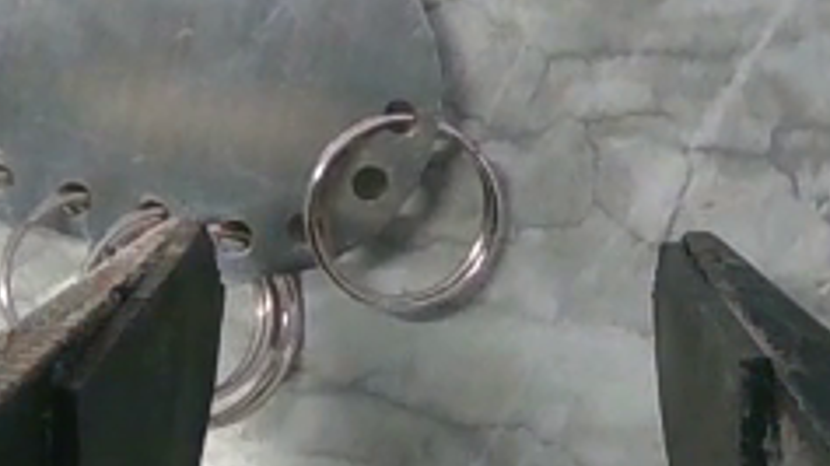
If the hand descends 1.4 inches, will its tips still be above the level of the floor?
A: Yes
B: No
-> B
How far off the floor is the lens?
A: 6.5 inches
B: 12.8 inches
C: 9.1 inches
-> A
